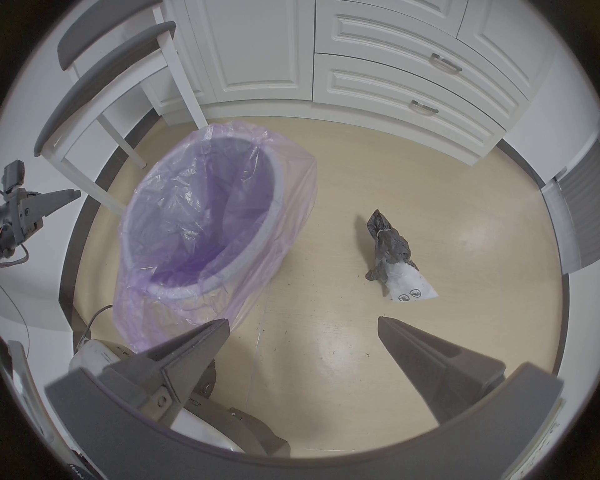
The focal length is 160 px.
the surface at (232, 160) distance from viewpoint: 20cm
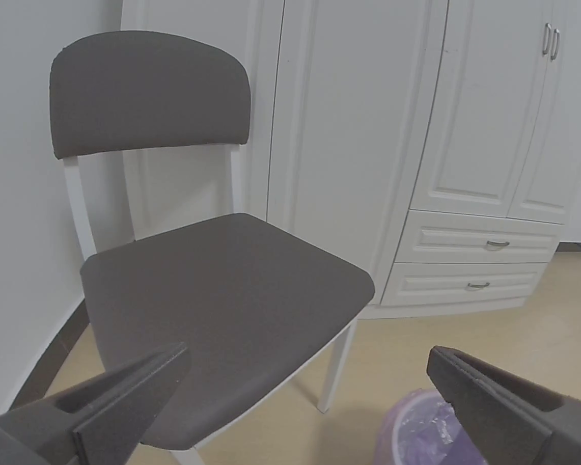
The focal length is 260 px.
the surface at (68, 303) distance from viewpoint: 67cm
